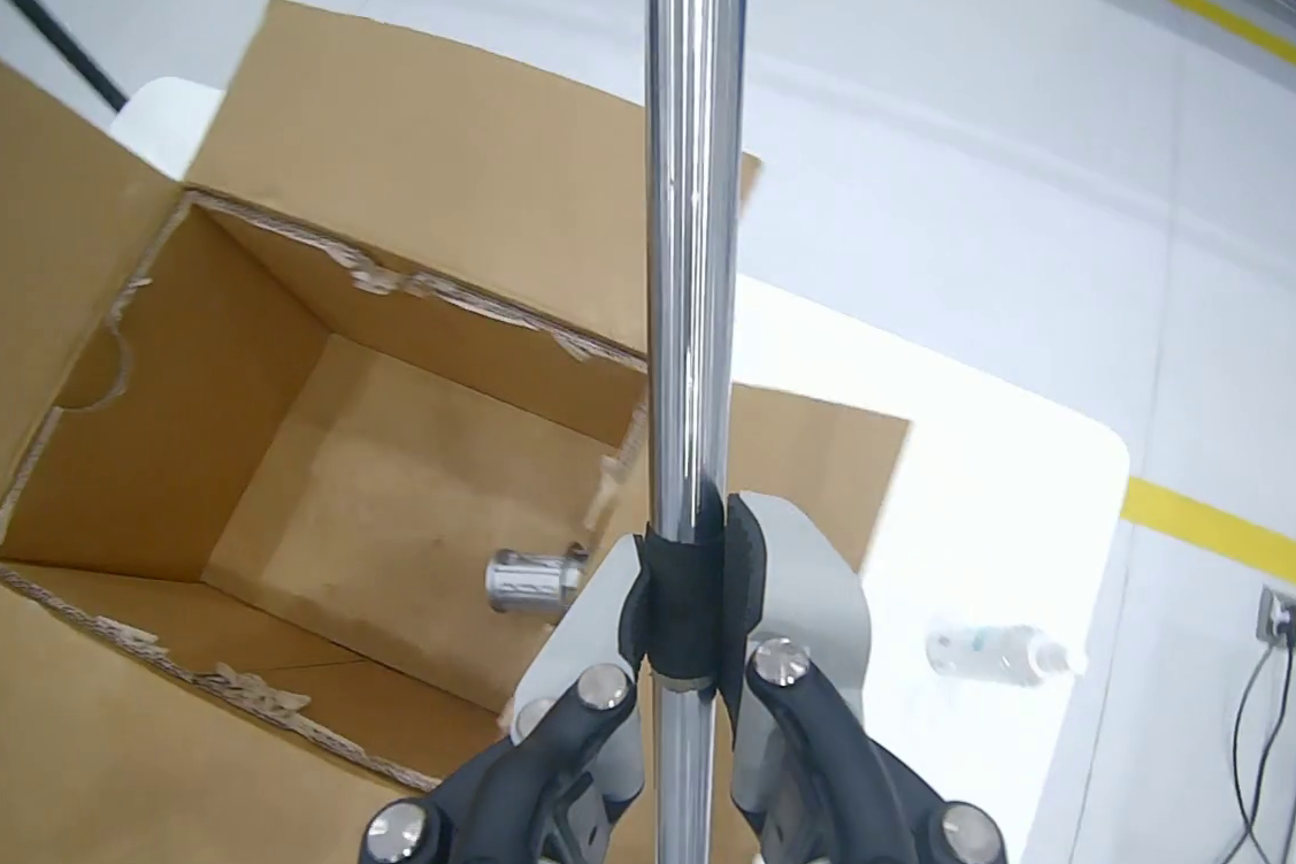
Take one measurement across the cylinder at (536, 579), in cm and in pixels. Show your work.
True size ≈ 4.0 cm
Endpoints: (536, 614), (537, 553)
Size in pixels = √((537 − 536)² + (614 − 553)²) = 61 px
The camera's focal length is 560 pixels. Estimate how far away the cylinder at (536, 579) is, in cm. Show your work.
Depth = focal length × true size / size in pixels = 560 × 4.0 / 61 = 36.7 cm
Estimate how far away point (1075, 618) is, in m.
0.44
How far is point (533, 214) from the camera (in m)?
0.29
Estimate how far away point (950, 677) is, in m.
0.42
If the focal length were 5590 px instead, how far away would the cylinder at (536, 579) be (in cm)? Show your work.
Depth = focal length × true size / size in pixels = 5590 × 4.0 / 61 = 366.6 cm
